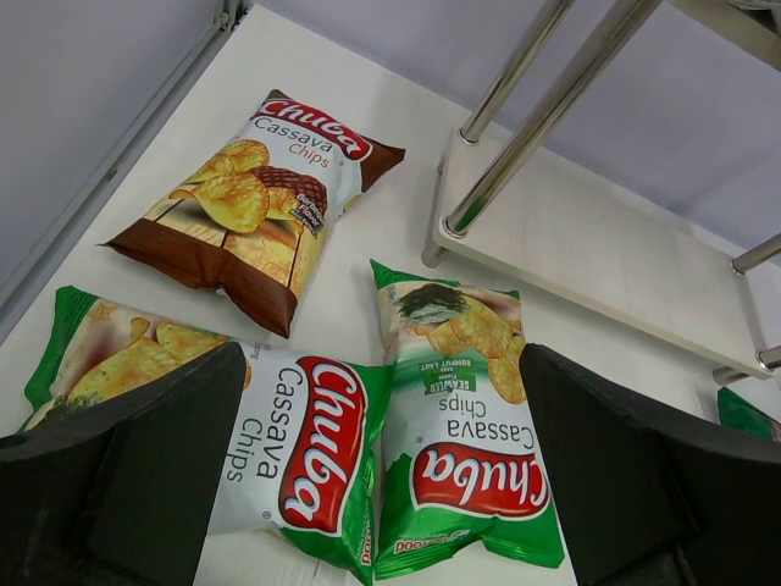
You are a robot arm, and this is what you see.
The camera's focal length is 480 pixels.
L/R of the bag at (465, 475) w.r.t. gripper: Right.
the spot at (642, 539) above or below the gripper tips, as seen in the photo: Below.
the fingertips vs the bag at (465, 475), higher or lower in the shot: Higher.
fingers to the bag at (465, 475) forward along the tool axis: 52mm.
